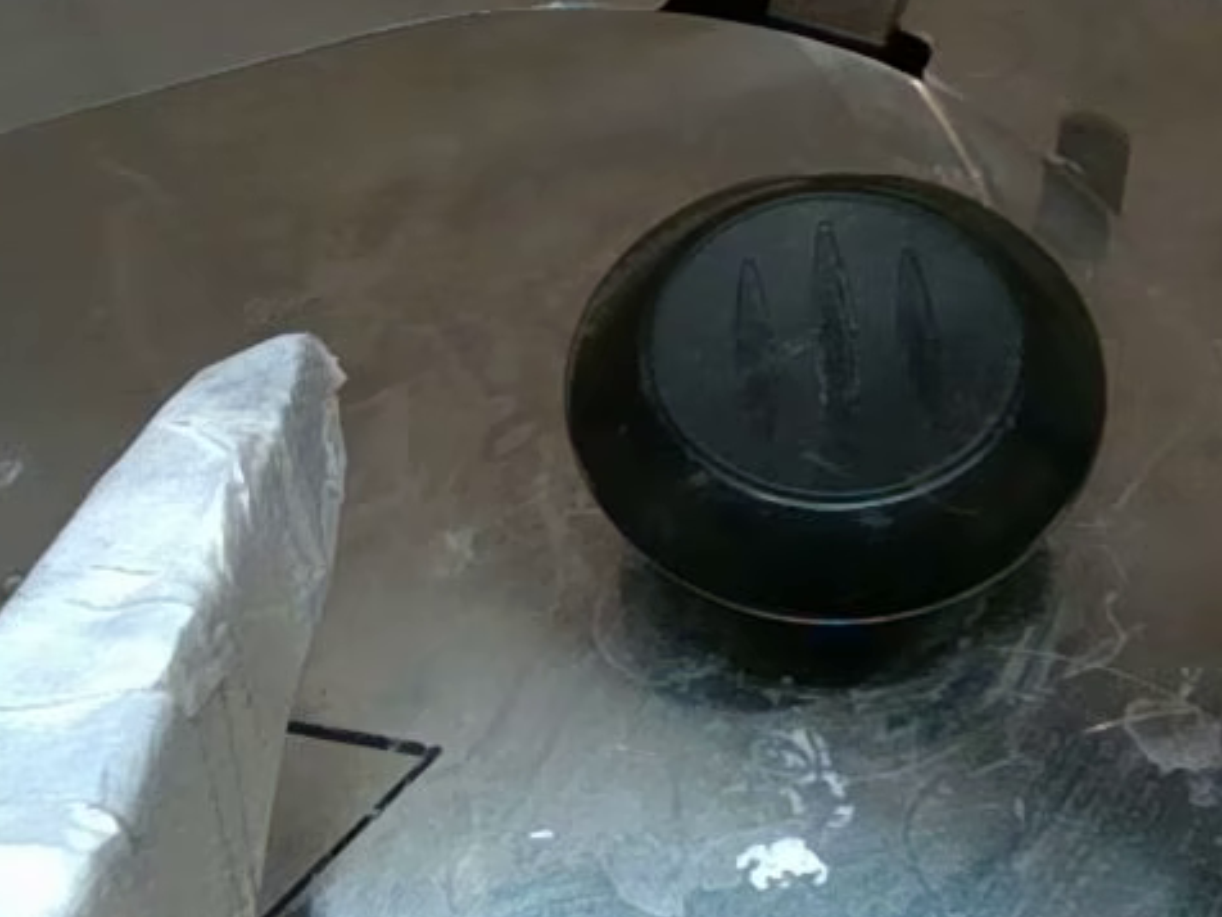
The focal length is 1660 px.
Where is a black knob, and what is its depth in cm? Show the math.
Pixel: (835, 360)
Edge pixels: (568, 399), (1105, 399)
Size in pixels = 1105 - 568 = 537 px
Actual size ≈ 4.4 cm
Depth = focal length * actual size / size in pixels = 1660 * 4.4 / 537 = 13.6 cm
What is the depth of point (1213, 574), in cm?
15.0
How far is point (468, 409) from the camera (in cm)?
15.9
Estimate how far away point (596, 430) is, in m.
0.136
